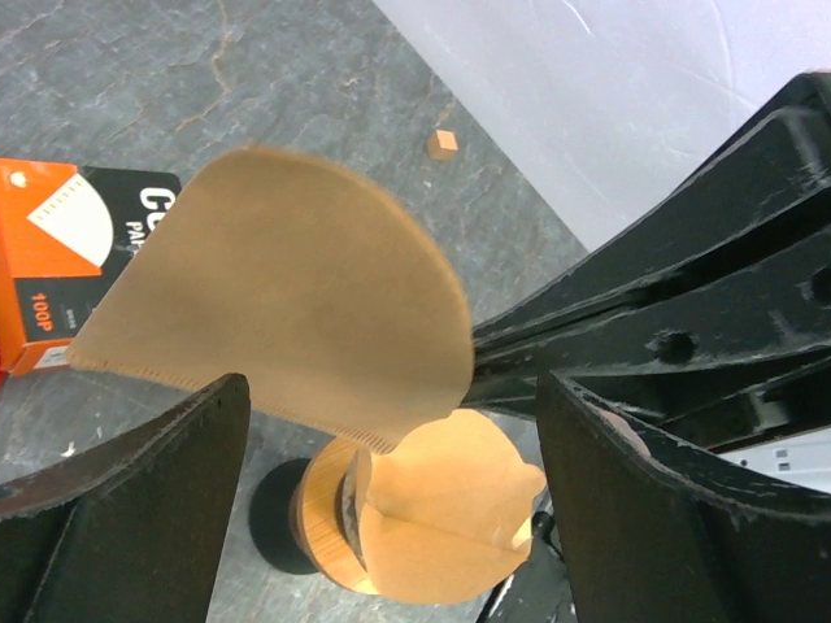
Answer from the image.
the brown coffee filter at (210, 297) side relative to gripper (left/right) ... left
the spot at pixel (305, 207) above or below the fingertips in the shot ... above
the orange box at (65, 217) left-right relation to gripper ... left
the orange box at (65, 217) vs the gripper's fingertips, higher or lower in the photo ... higher
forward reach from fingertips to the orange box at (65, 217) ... 21.4 cm
